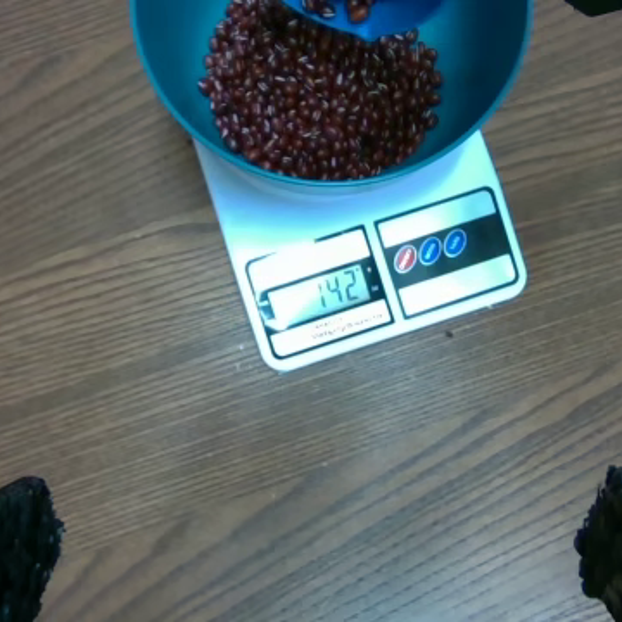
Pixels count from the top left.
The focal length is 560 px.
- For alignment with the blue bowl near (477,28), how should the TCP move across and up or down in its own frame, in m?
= right: 0.072 / up: 0.077
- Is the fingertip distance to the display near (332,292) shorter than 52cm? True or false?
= True.
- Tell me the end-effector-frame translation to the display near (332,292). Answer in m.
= right: 0.001 / down: 0.051 / forward: 0.206
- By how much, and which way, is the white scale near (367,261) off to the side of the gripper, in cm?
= right: 1.9
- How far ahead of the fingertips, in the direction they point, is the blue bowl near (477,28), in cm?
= 23.6
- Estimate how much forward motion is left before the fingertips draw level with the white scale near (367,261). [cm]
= 21.4
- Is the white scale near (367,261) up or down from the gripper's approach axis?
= down
